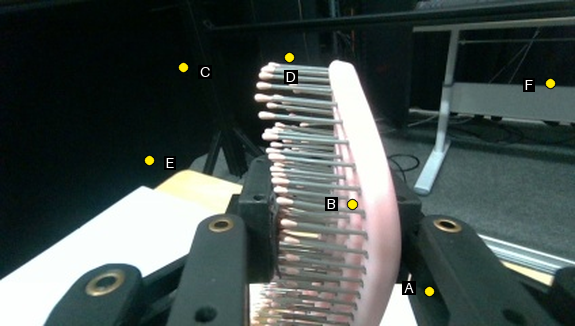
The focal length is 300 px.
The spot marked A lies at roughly 0.2 ft from the camera.
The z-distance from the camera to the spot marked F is 4.3 ft.
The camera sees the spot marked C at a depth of 4.5 ft.
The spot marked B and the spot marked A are 0.1 ft apart.
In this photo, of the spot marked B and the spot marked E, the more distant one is the spot marked E.
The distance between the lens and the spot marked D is 4.2 ft.
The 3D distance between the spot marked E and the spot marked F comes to 6.0 ft.
